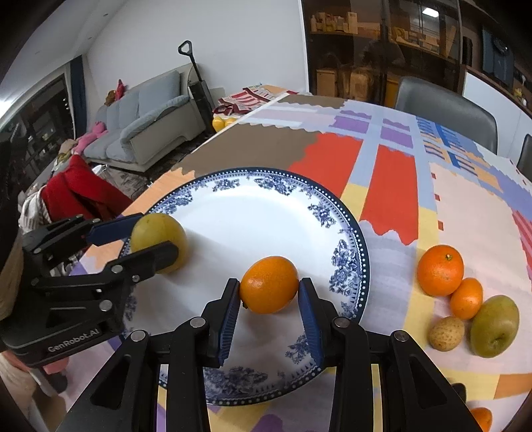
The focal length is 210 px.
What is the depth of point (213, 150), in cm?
29.3
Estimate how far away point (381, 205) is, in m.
0.18
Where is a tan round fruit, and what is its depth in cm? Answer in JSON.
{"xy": [154, 228], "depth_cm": 12.9}
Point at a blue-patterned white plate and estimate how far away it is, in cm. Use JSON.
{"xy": [241, 216], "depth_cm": 18.9}
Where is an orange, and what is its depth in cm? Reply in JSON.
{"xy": [268, 285], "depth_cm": 10.7}
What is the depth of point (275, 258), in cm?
12.1
